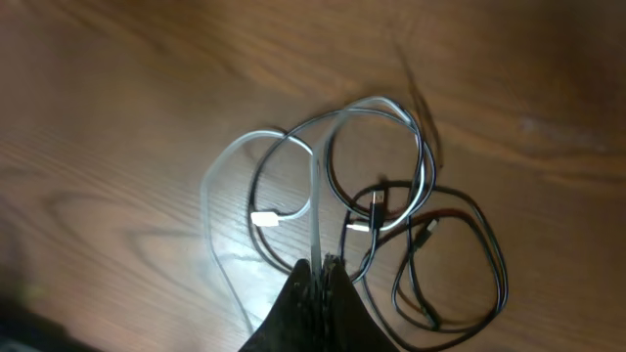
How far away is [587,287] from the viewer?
1.042 ft

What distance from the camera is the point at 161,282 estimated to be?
1.251ft

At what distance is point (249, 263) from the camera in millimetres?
362

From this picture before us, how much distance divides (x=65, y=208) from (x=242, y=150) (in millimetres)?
240

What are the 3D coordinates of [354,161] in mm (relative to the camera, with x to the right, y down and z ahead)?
(47, -13, 333)

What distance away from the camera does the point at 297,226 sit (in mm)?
350

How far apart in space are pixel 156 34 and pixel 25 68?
17.1 centimetres

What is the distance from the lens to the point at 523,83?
303 mm

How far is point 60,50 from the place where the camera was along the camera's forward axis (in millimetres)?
362

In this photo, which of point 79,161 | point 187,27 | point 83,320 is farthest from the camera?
point 83,320

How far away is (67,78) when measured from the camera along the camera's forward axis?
0.365 metres

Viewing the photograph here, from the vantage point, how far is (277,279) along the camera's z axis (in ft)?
1.182

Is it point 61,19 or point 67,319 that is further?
point 67,319

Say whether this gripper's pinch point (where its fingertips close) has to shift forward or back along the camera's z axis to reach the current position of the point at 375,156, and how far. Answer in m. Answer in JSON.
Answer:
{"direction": "forward", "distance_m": 0.235}

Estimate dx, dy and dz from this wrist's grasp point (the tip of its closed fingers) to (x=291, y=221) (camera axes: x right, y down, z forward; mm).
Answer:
(-20, 17, 255)

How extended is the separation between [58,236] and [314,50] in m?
0.385

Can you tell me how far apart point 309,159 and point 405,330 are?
21.6 centimetres

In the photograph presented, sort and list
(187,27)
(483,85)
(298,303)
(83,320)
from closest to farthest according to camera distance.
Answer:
(298,303) → (483,85) → (187,27) → (83,320)

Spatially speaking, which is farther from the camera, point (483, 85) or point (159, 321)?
point (159, 321)

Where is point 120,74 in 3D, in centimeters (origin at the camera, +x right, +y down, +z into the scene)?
(-21.4, -11.3, 35.6)

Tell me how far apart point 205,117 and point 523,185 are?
0.337 m

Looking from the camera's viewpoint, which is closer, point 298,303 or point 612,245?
point 298,303

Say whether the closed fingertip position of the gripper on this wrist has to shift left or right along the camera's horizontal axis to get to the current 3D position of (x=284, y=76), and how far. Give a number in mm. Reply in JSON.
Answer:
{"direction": "left", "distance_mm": 27}

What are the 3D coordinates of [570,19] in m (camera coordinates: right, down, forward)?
(0.241, -0.144, 0.291)

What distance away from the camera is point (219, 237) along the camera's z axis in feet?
1.193

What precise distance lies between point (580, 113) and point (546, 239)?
0.126 metres

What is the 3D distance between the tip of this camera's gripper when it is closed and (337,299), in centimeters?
2.8
